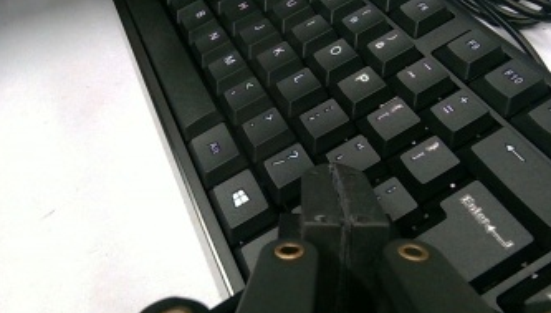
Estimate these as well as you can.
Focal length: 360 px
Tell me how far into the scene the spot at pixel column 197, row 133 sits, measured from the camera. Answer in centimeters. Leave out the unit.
14.2
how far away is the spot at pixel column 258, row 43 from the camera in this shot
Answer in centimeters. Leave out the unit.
15.5
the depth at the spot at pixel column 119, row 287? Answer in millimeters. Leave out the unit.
133
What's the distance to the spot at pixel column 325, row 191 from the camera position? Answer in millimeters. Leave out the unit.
83
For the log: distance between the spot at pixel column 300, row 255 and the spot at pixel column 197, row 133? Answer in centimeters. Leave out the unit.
8.7
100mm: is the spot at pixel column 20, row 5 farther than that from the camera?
Yes
